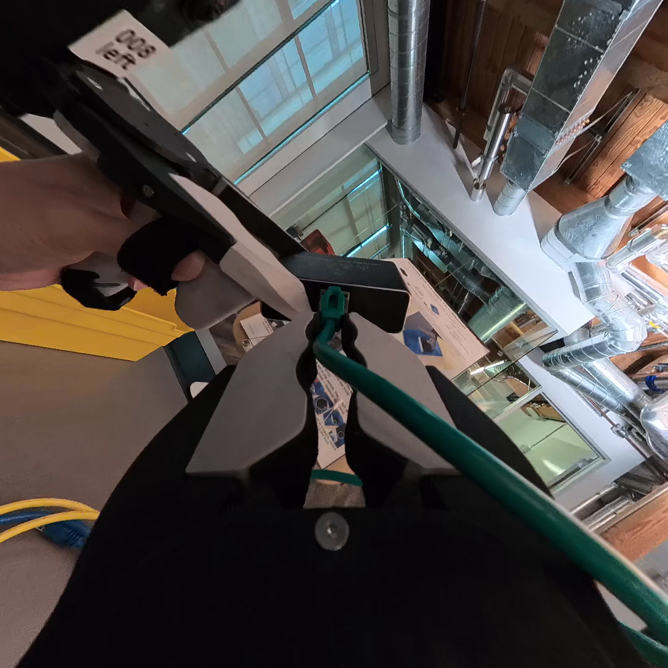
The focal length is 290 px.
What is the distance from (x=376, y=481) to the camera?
0.241 ft

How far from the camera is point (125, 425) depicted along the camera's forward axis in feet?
1.188

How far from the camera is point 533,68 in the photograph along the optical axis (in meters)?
2.346

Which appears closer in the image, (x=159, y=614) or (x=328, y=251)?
(x=159, y=614)

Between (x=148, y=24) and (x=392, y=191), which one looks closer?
(x=148, y=24)

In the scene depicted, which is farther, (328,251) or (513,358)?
(328,251)

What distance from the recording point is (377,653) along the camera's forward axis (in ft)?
0.125

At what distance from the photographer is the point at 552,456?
152.09 inches

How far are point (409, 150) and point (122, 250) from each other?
3741 mm

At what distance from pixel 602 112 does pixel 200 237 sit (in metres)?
3.239

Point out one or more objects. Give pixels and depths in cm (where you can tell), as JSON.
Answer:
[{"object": "cord", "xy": [474, 445]}, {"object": "yellow bin", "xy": [69, 316], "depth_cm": 31.2}, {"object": "green plug", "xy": [332, 298], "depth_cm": 14.8}]

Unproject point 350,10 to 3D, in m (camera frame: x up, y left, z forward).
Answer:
(2.914, -0.144, 2.557)

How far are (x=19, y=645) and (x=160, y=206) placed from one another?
30.7cm

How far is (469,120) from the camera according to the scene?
3.083 metres

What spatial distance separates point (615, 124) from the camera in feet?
6.896

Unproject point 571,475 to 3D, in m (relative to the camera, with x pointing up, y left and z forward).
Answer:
(-1.662, -2.788, 3.339)

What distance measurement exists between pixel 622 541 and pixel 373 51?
4.743 metres

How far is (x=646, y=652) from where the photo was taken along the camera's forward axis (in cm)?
6.4
